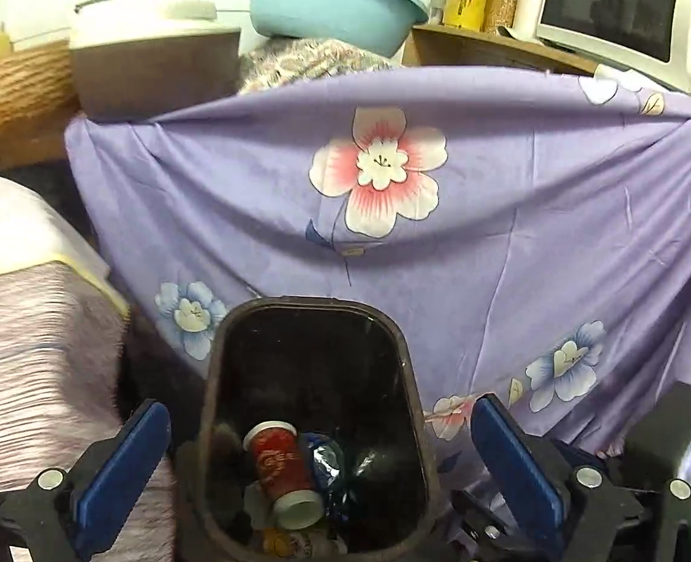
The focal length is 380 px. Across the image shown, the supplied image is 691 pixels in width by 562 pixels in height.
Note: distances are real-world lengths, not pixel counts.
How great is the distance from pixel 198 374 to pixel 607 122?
70.6 centimetres

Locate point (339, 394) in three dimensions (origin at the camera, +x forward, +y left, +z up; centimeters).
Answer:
(54.3, 0.8, -16.8)

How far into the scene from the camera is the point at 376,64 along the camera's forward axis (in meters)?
0.49

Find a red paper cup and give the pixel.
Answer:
(283,464)

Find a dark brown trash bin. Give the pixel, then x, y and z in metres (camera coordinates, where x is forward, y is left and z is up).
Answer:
[222,360], at (0.360, 0.124, -0.080)

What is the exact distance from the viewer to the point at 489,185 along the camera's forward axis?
38.8cm

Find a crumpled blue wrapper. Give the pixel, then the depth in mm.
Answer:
(329,464), 547 mm

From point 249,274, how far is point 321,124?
0.24m

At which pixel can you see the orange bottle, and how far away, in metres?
(295,544), 0.460 metres

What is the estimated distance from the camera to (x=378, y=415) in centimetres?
45.1

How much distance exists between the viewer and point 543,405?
406mm

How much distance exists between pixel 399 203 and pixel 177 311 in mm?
385

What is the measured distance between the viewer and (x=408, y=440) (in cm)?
35.0

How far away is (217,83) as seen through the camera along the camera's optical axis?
0.47m

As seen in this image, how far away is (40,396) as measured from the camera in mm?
129

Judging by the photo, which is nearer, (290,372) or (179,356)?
(290,372)

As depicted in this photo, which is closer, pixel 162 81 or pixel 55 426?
pixel 55 426

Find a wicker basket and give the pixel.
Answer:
[7, 86]

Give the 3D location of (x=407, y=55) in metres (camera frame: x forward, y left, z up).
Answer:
(0.876, -0.176, 0.607)

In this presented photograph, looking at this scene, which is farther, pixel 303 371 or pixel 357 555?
pixel 303 371

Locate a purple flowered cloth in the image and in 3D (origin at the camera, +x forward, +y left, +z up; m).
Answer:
[503, 249], at (0.445, -0.200, 0.041)

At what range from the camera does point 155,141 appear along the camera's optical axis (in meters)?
0.44

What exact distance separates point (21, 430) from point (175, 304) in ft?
1.53
